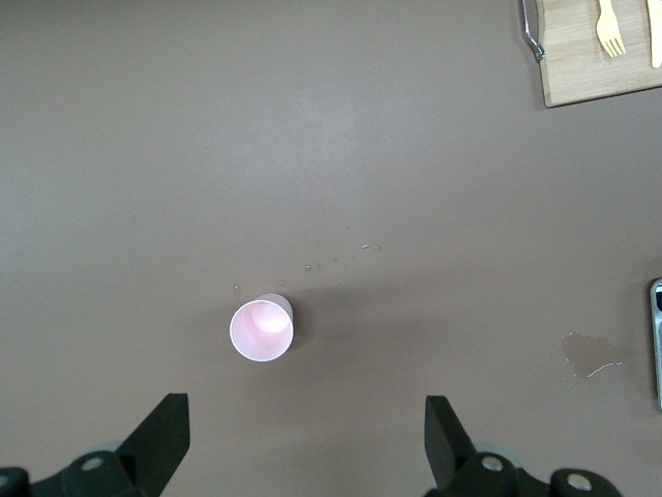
How far back from the lens is the surface at x=639, y=237? Use a full sentence.
Answer:
The surface at x=639, y=237 has a depth from the camera of 548mm.
What's the extra depth of the cup near x=262, y=329 beyond the surface at x=146, y=451? Use a full sentence.
Answer:
The extra depth of the cup near x=262, y=329 over the surface at x=146, y=451 is 443mm.
Report the depth value at the surface at x=576, y=158. Use a full sentence.
Answer:
The surface at x=576, y=158 lies at roughly 535mm from the camera.
What is the true 3D distance from the surface at x=146, y=451 to the cup near x=262, y=329? Tell me briefly.
Answer:
Straight-line distance, the surface at x=146, y=451 to the cup near x=262, y=329: 448mm.
Tell me if the surface at x=487, y=387 is nearer to the camera than 300mm.
Answer:
no
Depth to the surface at x=384, y=63, please. Use a full sentence.
Answer:
The distance between the camera and the surface at x=384, y=63 comes out to 521mm.
